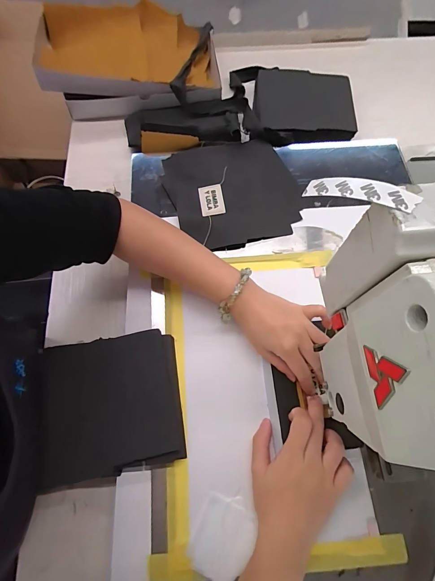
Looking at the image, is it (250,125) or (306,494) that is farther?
(250,125)

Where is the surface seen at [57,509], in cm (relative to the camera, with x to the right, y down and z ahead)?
(-18.2, 25.0, 34.5)

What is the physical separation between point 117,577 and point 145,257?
33.9 centimetres

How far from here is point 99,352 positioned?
383mm

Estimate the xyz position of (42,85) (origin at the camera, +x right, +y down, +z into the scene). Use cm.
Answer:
(-30.8, -36.0, 53.2)

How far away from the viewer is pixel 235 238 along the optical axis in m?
0.442

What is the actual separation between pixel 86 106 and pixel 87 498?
60.1 centimetres

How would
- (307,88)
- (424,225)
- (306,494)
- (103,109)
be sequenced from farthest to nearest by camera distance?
(307,88)
(103,109)
(306,494)
(424,225)

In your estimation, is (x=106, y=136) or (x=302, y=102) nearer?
(x=106, y=136)

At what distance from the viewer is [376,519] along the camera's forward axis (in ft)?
1.065

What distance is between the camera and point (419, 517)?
0.323 meters

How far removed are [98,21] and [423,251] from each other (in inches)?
26.66

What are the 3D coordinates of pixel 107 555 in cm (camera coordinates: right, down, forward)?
(-12.0, 28.8, 32.8)

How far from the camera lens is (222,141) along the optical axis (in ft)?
1.659

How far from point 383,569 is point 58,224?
499 mm

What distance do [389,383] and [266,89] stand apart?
2.099 feet

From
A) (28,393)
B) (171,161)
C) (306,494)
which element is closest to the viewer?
(306,494)

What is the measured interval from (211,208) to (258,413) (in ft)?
0.943

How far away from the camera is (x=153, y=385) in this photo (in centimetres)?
38.1

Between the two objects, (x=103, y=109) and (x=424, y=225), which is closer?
(x=424, y=225)

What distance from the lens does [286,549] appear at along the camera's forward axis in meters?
0.278

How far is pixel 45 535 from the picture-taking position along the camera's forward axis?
1.100 ft

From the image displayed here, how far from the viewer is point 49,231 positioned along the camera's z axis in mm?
328
